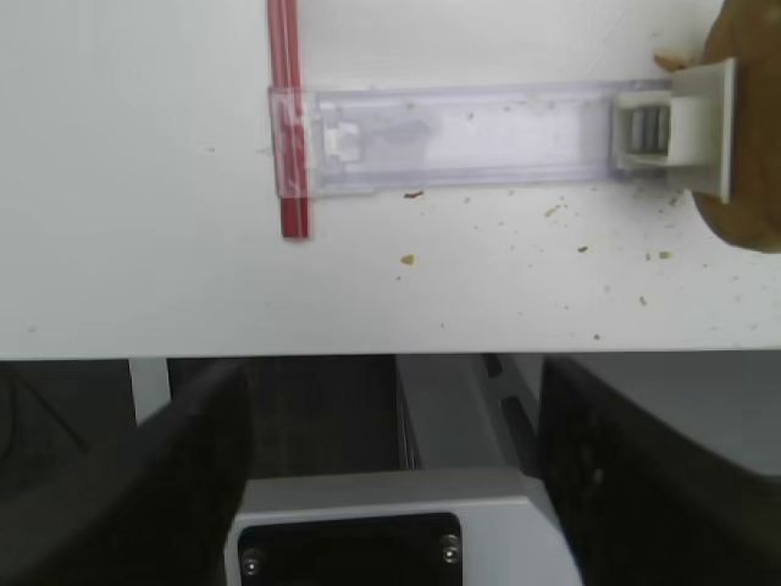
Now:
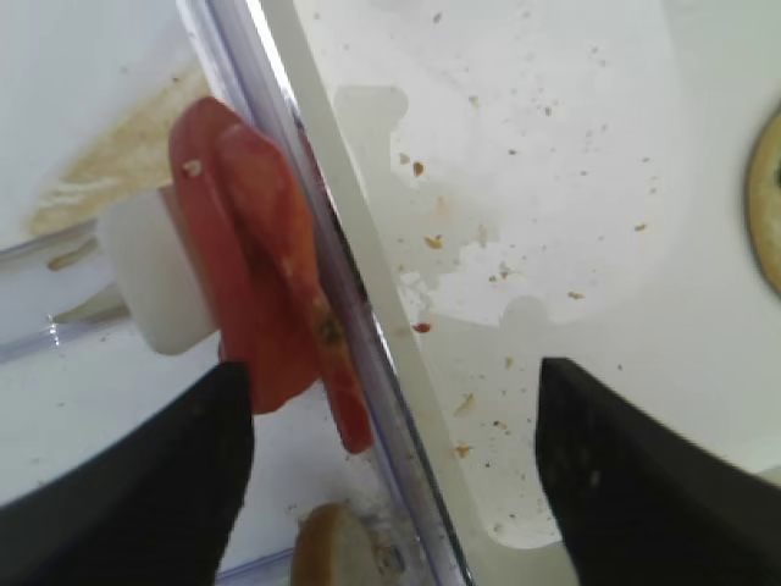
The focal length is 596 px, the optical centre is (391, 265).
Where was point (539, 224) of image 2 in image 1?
out of view
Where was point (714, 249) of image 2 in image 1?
out of view
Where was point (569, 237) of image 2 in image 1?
out of view
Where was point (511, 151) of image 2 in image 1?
out of view
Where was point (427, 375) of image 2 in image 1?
out of view
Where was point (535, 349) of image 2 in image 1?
out of view
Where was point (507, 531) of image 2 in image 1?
out of view
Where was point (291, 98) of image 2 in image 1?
out of view
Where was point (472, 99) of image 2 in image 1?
out of view
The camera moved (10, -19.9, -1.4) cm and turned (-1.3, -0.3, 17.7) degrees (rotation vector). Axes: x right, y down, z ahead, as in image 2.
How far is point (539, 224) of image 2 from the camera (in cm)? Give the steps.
Match in image 1: out of view, so can't triangulate
Depth ~ 19.9 cm
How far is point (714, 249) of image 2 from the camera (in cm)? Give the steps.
Match in image 1: out of view, so can't triangulate
Depth ~ 20.4 cm
